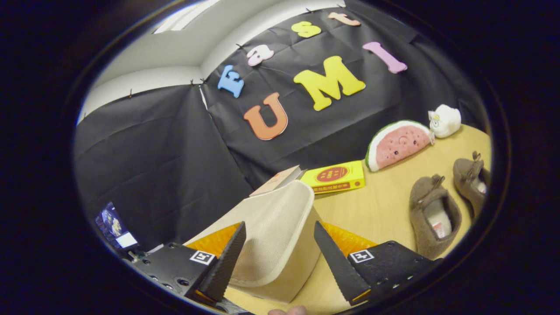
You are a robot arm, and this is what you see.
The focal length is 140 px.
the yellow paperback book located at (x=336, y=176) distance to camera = 48.8 cm
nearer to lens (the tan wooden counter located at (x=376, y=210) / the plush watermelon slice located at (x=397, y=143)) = the tan wooden counter
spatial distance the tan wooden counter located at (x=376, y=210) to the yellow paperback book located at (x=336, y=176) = 23.5 cm
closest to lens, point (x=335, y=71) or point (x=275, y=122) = point (x=335, y=71)
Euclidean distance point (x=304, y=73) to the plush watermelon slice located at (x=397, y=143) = 70.1 cm
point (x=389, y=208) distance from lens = 23.8 cm
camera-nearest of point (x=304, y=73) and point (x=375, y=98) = point (x=375, y=98)
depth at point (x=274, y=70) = 77.6 cm
